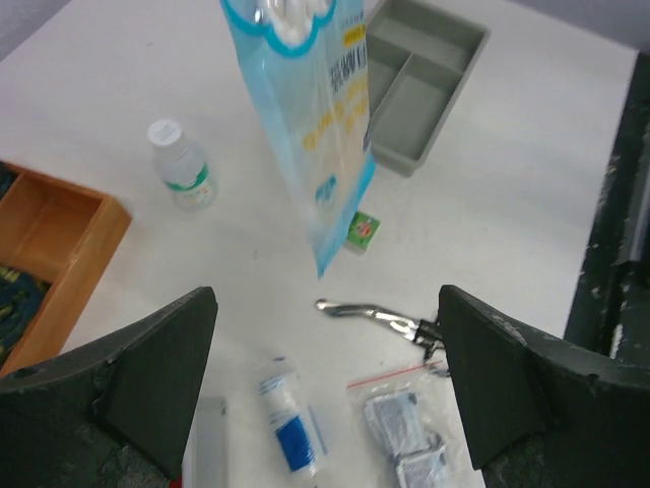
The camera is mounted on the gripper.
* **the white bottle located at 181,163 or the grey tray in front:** white bottle
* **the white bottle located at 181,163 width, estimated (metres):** 0.04
